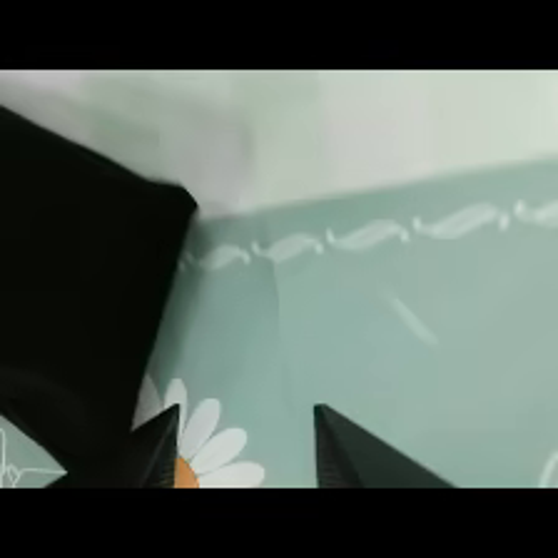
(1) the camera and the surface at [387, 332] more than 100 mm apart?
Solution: Yep
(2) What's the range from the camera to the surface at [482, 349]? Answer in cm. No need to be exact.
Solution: I'd estimate 22 cm.
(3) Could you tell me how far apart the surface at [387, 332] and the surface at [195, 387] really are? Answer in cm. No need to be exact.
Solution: Around 11 cm, point to point.
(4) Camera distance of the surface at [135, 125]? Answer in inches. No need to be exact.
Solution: 11 in.
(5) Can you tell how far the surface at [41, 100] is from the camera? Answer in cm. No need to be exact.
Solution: Looks like 31 cm.
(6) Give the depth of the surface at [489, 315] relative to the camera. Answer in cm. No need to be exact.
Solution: 22 cm.
